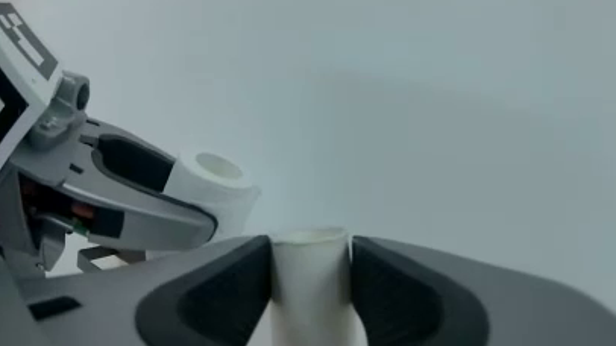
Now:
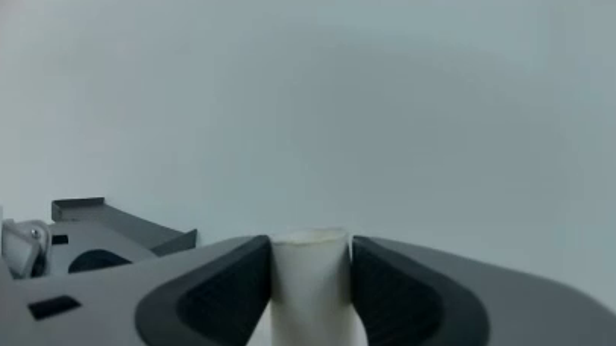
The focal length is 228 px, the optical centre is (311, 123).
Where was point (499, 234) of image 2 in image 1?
[498, 255]
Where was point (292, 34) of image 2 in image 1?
[310, 51]
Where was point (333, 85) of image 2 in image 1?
[348, 104]
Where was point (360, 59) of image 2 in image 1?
[375, 80]
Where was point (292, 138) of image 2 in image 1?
[306, 154]
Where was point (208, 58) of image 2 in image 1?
[228, 70]
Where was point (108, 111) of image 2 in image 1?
[127, 114]
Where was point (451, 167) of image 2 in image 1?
[456, 189]
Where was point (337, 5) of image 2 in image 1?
[355, 25]
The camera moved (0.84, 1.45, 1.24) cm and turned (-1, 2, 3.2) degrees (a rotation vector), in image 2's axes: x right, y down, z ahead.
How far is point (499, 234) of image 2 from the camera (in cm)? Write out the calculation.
Same point in image 1: (498, 255)
Lens distortion: too large to triangulate
Depth ~ 21.3 cm
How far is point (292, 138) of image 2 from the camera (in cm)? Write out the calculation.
Same point in image 1: (306, 154)
Lens distortion: small
With the camera's turn undone = (306, 154) rotated by (1, -2, -3.2) degrees = (300, 150)
Parallax in y = 150 - 138 = 12 px
Pixels from centre = 150 - 123 = 27 px
Depth = (focal length * move down - pixels from centre * move ahead) / parallax = (228 * 1.45 - 27 * 1.24) / 12 = (330.6 - 33.48) / 12 = 297.12 / 12 = 24.8 cm
